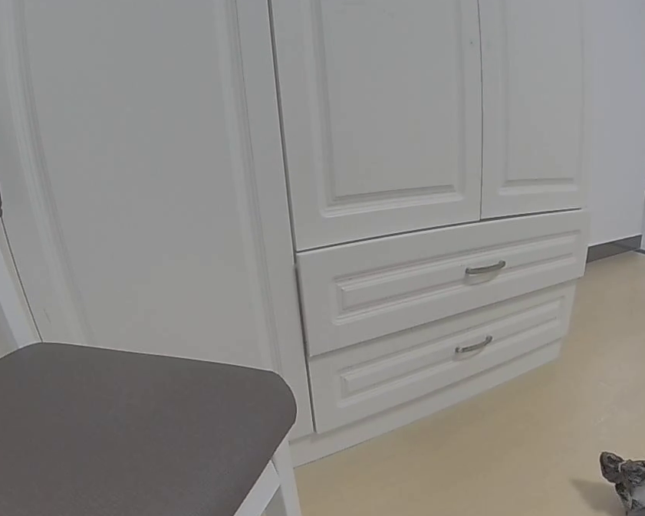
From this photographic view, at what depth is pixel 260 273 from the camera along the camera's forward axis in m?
0.612

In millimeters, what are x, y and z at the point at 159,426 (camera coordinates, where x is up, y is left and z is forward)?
(-109, 109, 237)

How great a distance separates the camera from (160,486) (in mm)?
184

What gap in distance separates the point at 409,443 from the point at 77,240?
0.731m

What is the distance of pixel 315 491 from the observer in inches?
26.56

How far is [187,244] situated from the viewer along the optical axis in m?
0.557

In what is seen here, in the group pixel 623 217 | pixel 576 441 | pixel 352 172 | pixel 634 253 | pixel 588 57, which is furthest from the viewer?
pixel 634 253

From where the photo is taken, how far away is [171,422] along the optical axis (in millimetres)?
241

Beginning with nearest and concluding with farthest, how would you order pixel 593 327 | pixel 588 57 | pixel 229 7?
pixel 229 7 < pixel 588 57 < pixel 593 327

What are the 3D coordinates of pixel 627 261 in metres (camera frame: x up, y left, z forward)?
(0.051, -1.722, 1.945)

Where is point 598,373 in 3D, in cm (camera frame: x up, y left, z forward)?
(-29.4, -78.5, 95.5)

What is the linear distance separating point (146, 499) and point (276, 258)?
462 millimetres

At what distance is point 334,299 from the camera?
664mm

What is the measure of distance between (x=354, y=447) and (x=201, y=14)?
0.820 meters

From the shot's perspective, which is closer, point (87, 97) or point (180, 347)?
point (87, 97)

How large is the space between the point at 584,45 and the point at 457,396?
0.897m

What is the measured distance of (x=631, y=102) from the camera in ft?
5.890

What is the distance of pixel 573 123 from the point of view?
0.845 metres

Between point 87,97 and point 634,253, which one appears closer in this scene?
point 87,97

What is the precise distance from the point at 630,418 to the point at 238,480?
3.289 ft

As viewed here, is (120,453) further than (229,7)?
No

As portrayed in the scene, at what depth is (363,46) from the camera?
0.605 meters

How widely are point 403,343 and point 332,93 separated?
0.469 m
